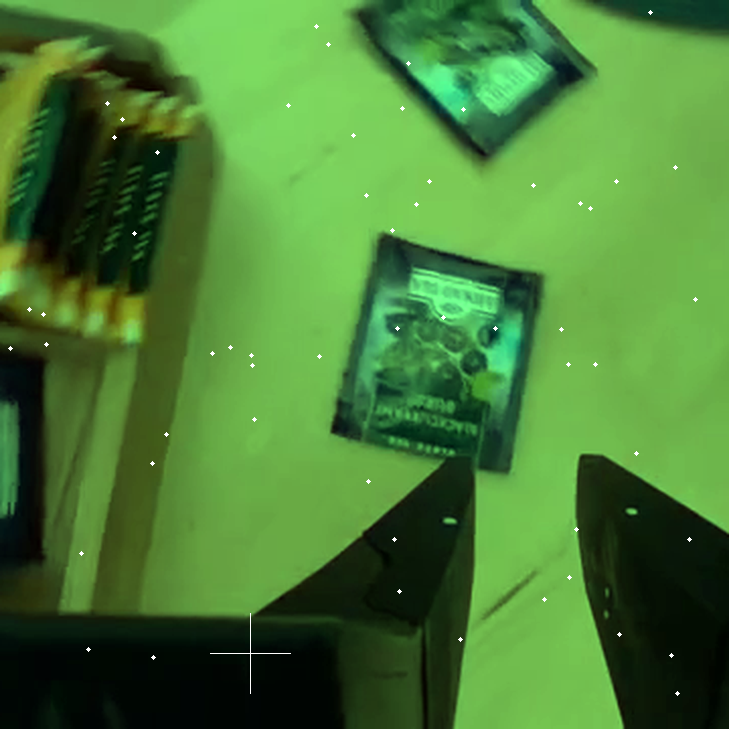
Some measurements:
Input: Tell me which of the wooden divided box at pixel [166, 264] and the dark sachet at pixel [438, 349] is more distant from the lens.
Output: The dark sachet is further.
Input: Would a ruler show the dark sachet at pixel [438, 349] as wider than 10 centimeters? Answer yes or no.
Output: No.
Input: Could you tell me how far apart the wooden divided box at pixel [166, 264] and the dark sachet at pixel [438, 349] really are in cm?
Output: Close to 9.7 centimeters.
